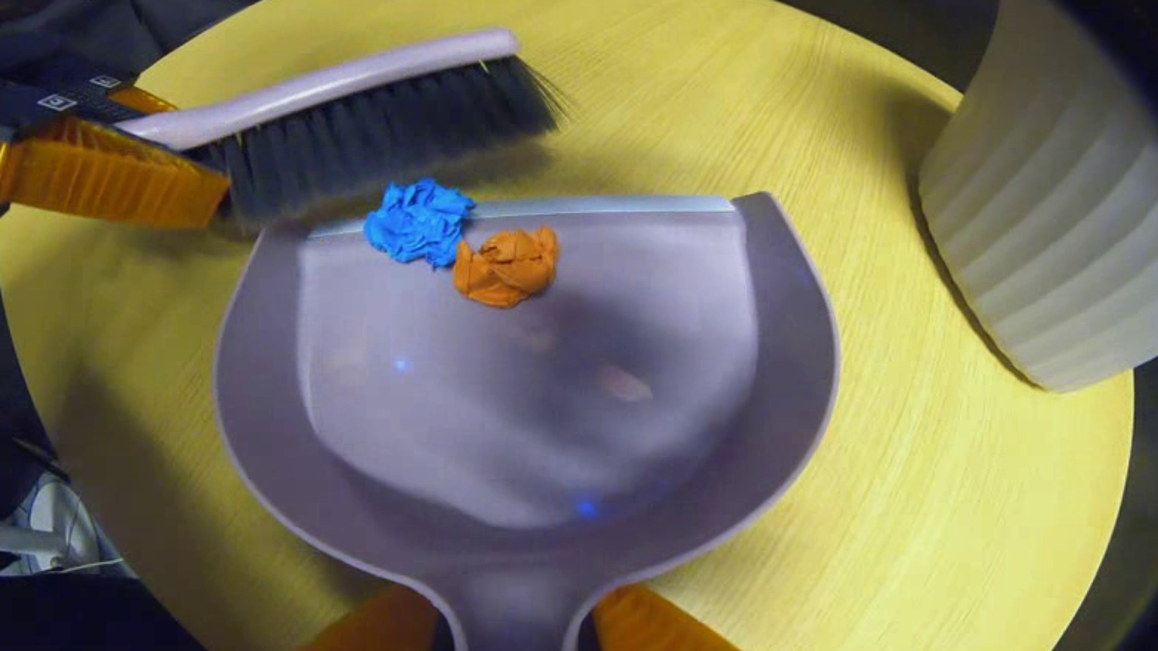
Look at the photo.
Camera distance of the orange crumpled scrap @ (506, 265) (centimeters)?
about 17.0 centimeters
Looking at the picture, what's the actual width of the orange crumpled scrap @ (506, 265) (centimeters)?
about 3.8 centimeters
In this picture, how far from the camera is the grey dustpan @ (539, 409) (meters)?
about 0.161 meters
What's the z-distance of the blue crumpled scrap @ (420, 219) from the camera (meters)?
about 0.175 meters
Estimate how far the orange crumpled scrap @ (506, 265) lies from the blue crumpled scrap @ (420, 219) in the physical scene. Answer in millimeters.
about 41 millimeters
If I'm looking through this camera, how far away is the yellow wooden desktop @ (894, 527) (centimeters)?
about 13.2 centimeters
